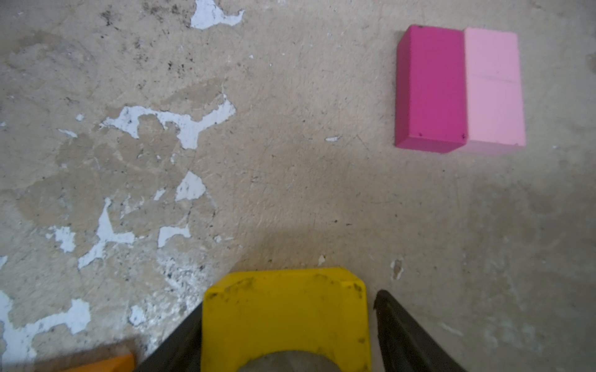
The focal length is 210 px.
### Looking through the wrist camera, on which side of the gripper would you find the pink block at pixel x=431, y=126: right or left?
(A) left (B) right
B

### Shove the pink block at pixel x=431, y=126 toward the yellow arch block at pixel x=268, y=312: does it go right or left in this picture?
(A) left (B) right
A

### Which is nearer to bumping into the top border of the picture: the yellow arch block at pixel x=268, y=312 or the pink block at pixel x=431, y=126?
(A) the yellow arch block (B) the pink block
B

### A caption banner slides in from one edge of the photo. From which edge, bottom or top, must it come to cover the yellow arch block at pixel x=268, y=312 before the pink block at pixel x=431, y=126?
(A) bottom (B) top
A

